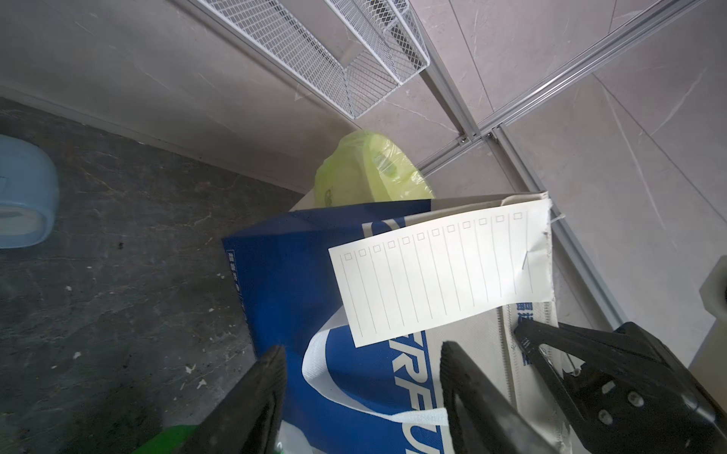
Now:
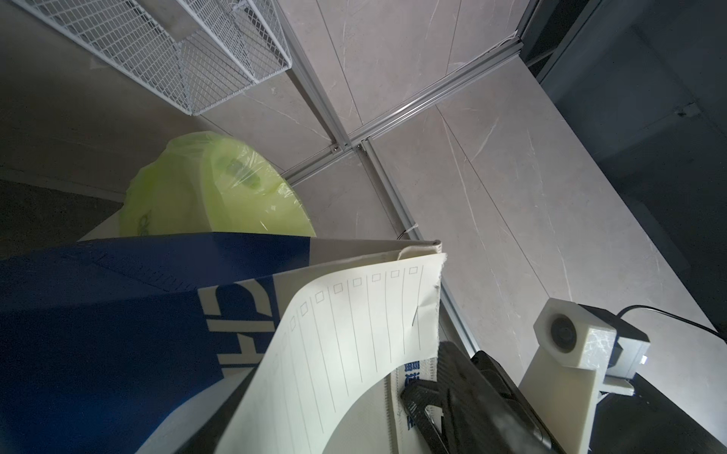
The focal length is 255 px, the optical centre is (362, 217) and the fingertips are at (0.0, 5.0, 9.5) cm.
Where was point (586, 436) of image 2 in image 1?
out of view
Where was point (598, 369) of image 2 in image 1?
out of view
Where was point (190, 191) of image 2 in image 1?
[357, 169]
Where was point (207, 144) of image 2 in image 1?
[366, 137]
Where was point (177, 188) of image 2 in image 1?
[349, 168]
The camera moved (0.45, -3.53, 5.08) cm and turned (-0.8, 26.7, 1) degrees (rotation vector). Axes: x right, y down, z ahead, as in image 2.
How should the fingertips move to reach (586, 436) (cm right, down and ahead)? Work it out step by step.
In image 1: out of view, so can't triangulate
Estimated depth ~ 14.8 cm
Right of the camera ~ 13.0 cm
Down from the camera ~ 12.0 cm
From the fingertips = (right, down, depth) - fingertips = (13.0, 12.0, 14.8) - (0.0, 5.0, 9.5) = (13.0, 7.0, 5.3) cm
Is that point where the fingertips would close? no
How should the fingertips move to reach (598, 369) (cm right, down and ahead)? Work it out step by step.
In image 1: out of view, so can't triangulate
Estimated depth ~ 14.6 cm
Right of the camera ~ 13.5 cm
Down from the camera ~ 8.2 cm
From the fingertips = (right, down, depth) - fingertips = (13.5, 8.2, 14.6) - (0.0, 5.0, 9.5) = (13.5, 3.2, 5.1) cm
Is that point where the fingertips would close? no
